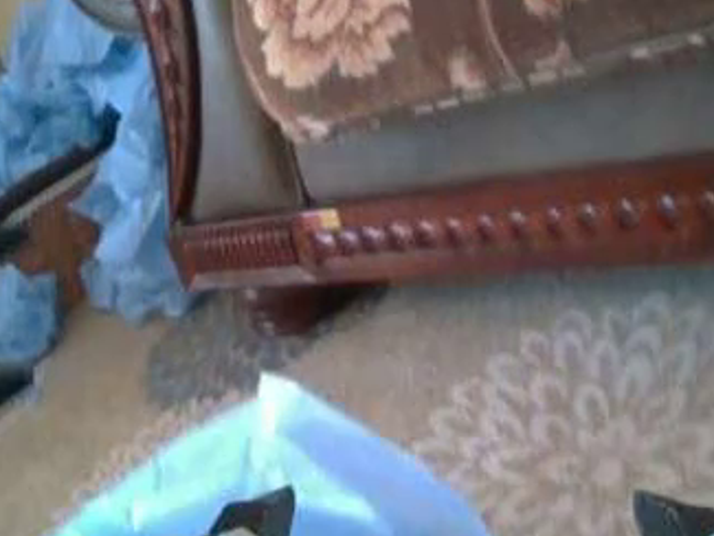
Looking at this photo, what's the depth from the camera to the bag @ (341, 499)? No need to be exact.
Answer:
About 12 inches.
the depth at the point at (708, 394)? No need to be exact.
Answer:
About 26 inches.
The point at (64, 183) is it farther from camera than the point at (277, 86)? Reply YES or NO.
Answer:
YES.
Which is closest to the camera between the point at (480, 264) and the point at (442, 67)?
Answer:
The point at (442, 67).
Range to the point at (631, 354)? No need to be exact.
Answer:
About 30 inches.
